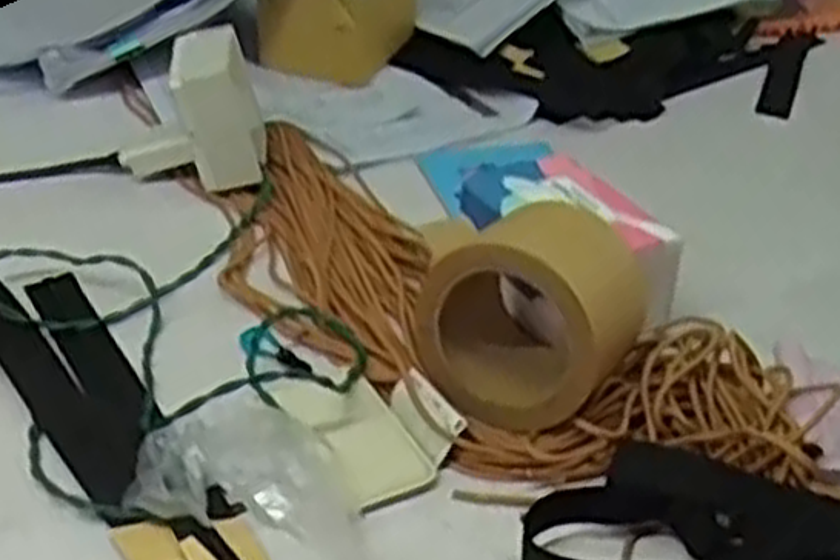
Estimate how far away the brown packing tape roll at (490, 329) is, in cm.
60.6
